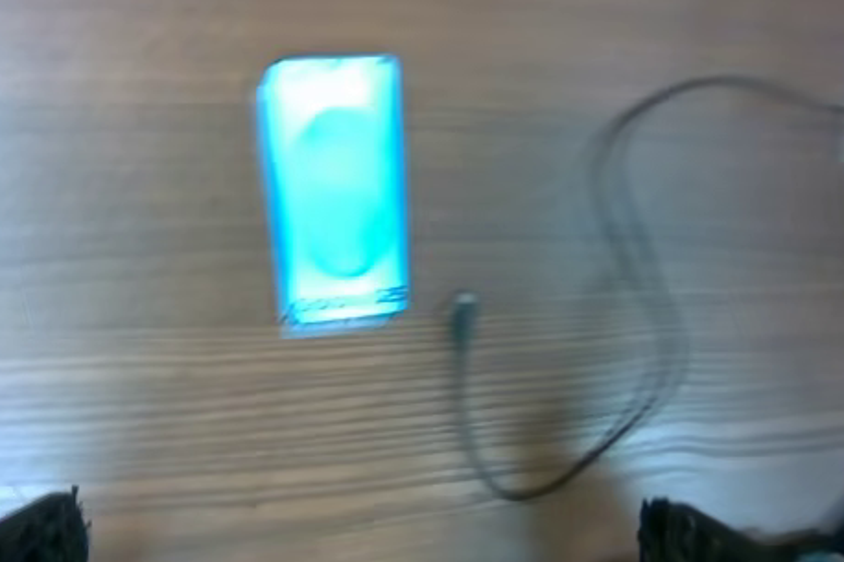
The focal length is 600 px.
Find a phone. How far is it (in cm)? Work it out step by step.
Location: (330, 96)
Edges: (327, 55), (341, 328)
Span in the image = sqrt((341 - 327)^2 + (328 - 55)^2) = 273 px
Real span: about 15.1 cm
Distance = focal length * real span / span in the image = 600 * 15.1 / 273 = 33.2 cm
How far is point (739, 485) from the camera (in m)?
0.470
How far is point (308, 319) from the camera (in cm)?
35.2
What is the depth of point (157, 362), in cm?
33.9
